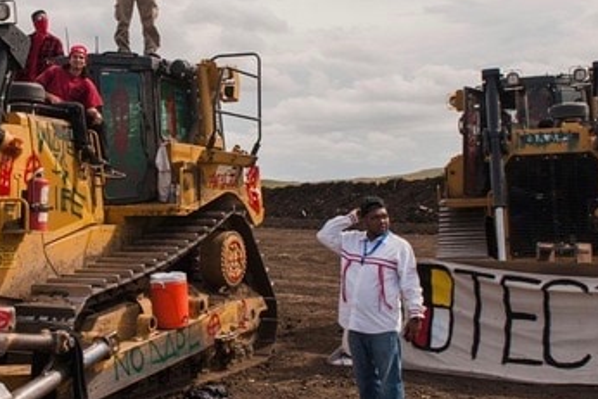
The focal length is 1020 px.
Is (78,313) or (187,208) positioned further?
(187,208)

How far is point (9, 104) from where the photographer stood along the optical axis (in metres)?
7.55

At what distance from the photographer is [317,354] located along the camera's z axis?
10519 mm

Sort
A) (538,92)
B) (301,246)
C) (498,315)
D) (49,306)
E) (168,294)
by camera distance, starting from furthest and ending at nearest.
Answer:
(301,246), (538,92), (498,315), (168,294), (49,306)

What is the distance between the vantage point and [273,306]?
34.7 ft

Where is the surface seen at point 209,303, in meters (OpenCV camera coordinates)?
(-0.82, 0.95, 9.35)

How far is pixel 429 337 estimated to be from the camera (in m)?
9.79

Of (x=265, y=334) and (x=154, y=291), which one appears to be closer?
(x=154, y=291)

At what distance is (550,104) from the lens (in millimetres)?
13613

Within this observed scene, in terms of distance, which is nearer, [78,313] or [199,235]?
[78,313]

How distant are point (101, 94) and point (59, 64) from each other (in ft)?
2.08

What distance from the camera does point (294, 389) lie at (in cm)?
889

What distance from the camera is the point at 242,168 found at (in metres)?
10.5

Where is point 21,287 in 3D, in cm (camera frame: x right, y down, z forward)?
(-198, 63, 724)

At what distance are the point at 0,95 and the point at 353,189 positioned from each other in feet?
108

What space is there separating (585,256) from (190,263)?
157 inches

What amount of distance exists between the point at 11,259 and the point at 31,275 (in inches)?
9.6

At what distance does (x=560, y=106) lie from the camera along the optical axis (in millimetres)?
11730

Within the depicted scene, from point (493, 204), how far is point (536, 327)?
2.58 metres

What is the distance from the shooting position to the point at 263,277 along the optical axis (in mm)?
10548

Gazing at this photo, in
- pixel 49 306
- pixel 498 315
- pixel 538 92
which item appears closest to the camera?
pixel 49 306

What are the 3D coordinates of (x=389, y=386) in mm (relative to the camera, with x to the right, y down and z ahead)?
(622, 1282, 7089)

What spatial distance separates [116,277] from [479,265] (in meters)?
3.65
